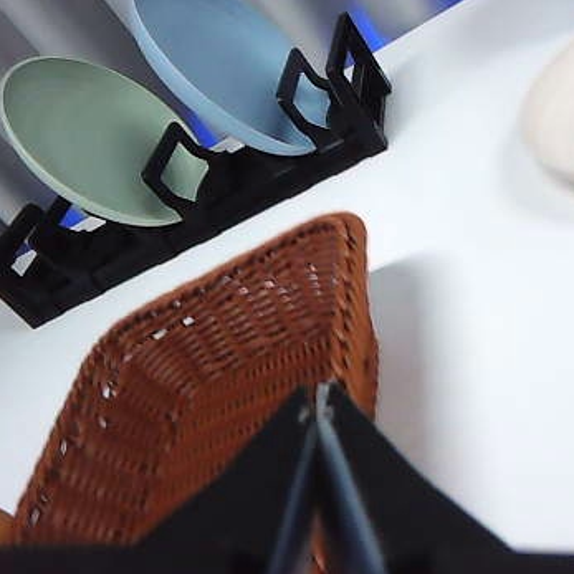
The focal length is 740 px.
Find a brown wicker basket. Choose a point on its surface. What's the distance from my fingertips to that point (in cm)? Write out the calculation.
Where the fingertips would meet: at (323, 439), depth ≈ 12.3 cm
Brown wicker basket: at (181, 382), depth ≈ 45.8 cm
Forward = object depth − fingertip depth = 45.8 − 12.3 = 33.5 cm
Right of the fingertips ≈ -8.5 cm
Down from the fingertips ≈ 4.5 cm
Straight-line distance = √(forward² + right² + down²) = √(33.5² + (-8.5)² + 4.5²) = 34.9 cm
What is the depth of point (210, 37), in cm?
64.3
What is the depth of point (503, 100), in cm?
54.3
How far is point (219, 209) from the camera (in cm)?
65.0
